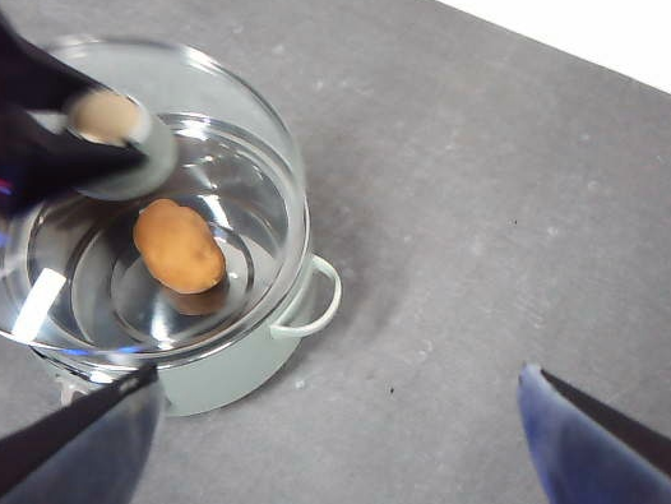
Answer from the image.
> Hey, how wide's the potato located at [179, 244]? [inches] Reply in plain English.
The estimated width of the potato located at [179, 244] is 2.3 inches.
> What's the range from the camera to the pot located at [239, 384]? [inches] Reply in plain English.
In camera coordinates, the pot located at [239, 384] has a depth of 18.4 inches.
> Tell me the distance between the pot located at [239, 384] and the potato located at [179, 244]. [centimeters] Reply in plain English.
A straight line from the pot located at [239, 384] to the potato located at [179, 244] would be 12.7 centimeters long.
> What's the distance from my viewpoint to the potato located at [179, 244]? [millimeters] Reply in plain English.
The distance from the camera to the potato located at [179, 244] is 480 millimeters.
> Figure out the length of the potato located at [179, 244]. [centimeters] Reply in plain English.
The actual length of the potato located at [179, 244] is close to 8.8 centimeters.
